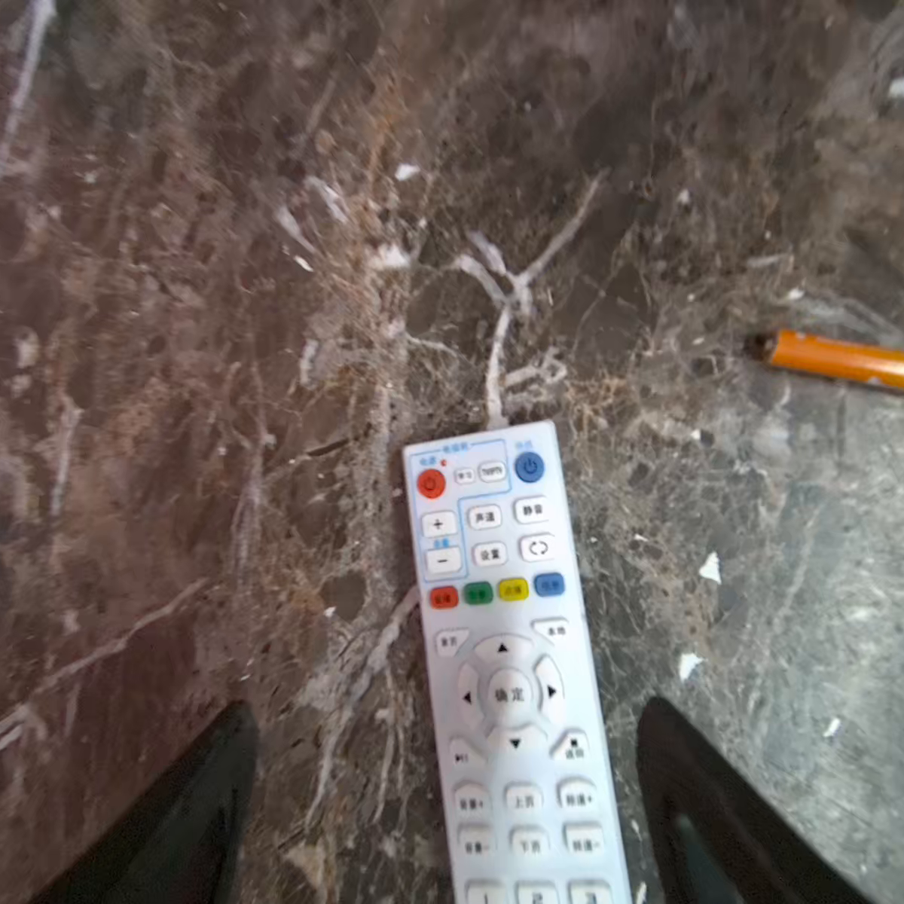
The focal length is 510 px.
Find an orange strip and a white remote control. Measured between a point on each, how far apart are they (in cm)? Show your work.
Orange strip: at (872, 365), depth ~ 14.3 cm
White remote control: at (535, 845), depth ~ 14.0 cm
Difference in the image plane ~ 15.7 cm
Depth difference = 14.3 - 14.0 = 0.3 cm
Total distance = sqrt(difference in the image plane**2 + depth difference**2) = sqrt(15.7**2 + 0.3**2) = 15.7 cm
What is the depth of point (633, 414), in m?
0.16
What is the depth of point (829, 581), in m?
0.15
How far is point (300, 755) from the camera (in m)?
0.18
